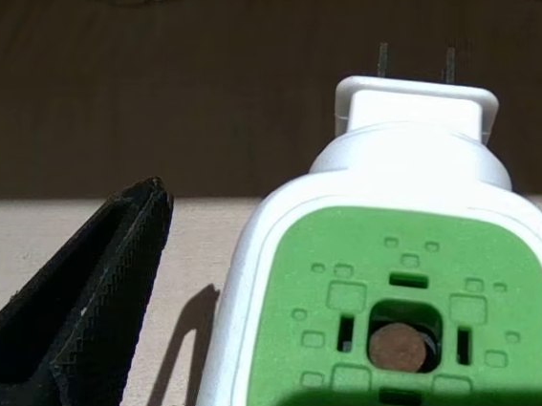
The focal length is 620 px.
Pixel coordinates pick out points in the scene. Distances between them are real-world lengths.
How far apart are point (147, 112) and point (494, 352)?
0.533 ft

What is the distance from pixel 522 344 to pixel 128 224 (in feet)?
0.211

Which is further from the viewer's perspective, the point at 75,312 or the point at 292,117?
the point at 292,117

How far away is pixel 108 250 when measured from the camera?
99mm

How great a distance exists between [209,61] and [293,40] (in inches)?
1.20

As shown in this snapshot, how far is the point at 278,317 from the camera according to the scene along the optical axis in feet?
0.250

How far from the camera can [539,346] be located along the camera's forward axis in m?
0.071

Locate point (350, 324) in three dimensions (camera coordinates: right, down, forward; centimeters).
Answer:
(1.0, 1.5, 7.7)

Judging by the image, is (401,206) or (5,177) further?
(5,177)

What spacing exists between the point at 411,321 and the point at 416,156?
2.7 centimetres

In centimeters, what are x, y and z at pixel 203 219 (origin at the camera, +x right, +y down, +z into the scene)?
(-2.0, 0.5, 18.6)

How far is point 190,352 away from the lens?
16.5 centimetres

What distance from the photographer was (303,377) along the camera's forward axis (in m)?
0.072

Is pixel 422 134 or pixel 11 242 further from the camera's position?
pixel 11 242

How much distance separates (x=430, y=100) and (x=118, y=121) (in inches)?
5.19

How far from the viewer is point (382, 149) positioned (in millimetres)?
93

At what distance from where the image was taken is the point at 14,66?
0.752 feet

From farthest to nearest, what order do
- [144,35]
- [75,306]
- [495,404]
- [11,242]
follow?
[144,35]
[11,242]
[75,306]
[495,404]

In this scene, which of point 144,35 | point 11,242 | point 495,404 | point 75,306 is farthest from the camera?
point 144,35

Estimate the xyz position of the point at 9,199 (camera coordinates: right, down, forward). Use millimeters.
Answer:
(-79, -1, 198)

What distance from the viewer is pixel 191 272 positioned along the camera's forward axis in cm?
17.7

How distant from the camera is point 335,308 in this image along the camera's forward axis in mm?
76
